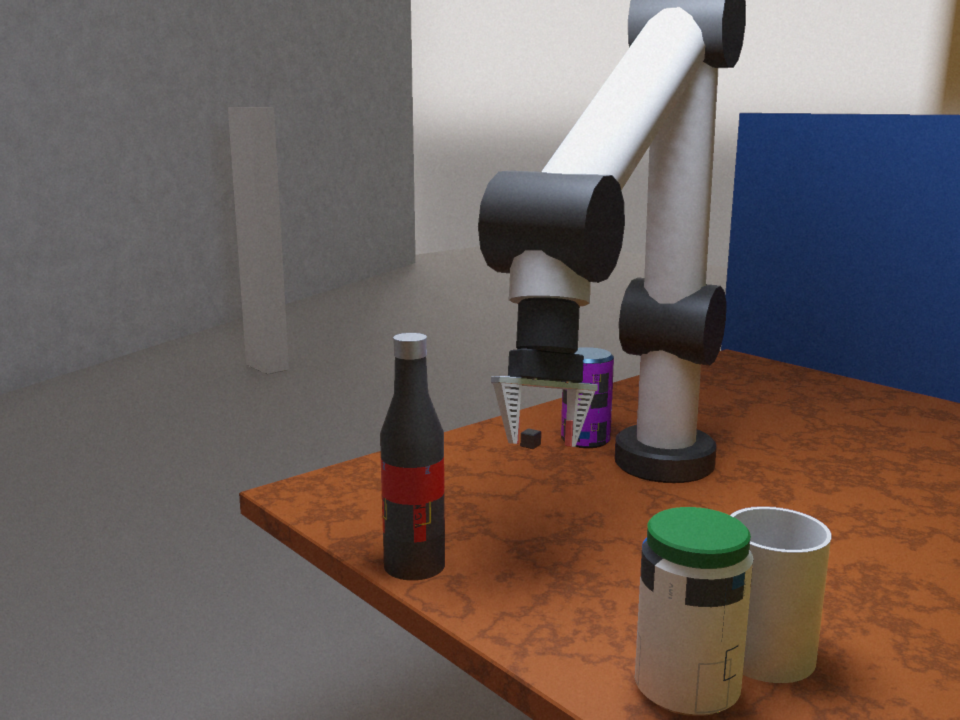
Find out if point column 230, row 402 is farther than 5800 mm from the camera no
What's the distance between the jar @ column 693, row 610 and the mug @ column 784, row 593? 93 mm
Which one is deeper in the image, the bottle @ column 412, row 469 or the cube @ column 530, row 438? the cube
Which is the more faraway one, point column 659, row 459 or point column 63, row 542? point column 63, row 542
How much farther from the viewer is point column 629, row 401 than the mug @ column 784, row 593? 691 mm
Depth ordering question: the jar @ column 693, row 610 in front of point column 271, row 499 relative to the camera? yes
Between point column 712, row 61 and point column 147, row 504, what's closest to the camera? point column 712, row 61
